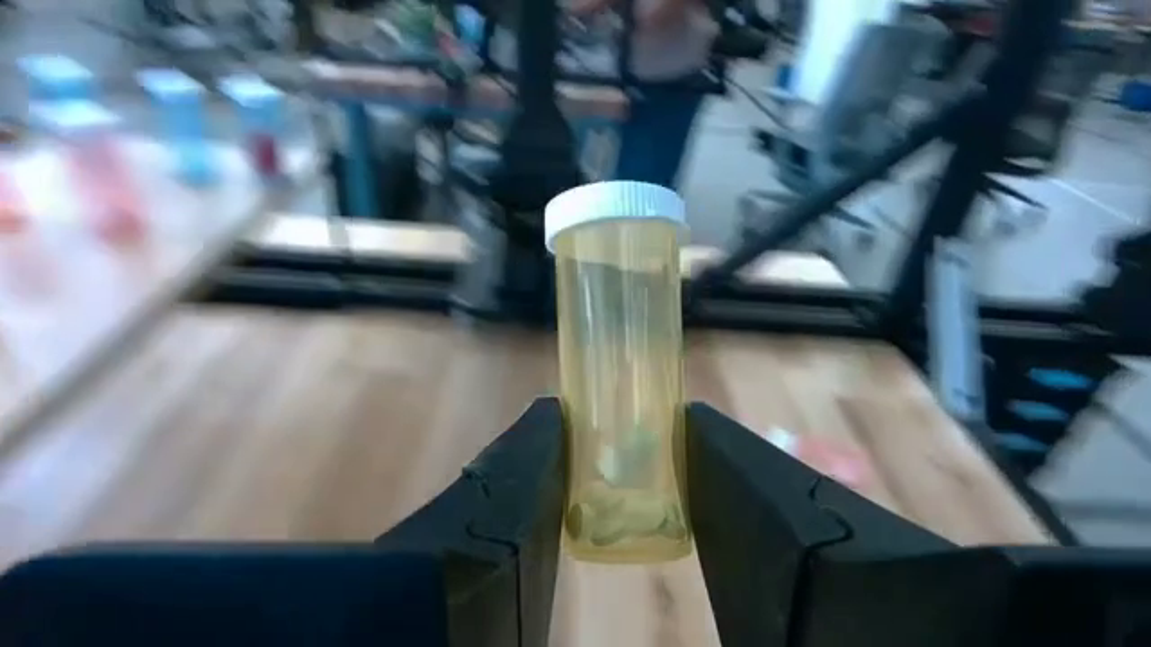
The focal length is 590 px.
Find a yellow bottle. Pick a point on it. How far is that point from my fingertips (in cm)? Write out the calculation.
Where the fingertips would meet: at (633, 430), depth ≈ 11.0 cm
Yellow bottle: at (621, 367), depth ≈ 10.1 cm
Ahead = object depth - fingertip depth = 10.1 - 11.0 = -0.9 cm
Right of the fingertips ≈ -0.3 cm
Down from the fingertips ≈ -1.2 cm
Distance = sqrt(ahead^2 + right^2 + down^2) = sqrt((-0.9)^2 + (-0.3)^2 + (-1.2)^2) = 1.5 cm
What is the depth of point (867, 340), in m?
0.550
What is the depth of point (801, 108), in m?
2.624
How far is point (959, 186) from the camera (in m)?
0.467
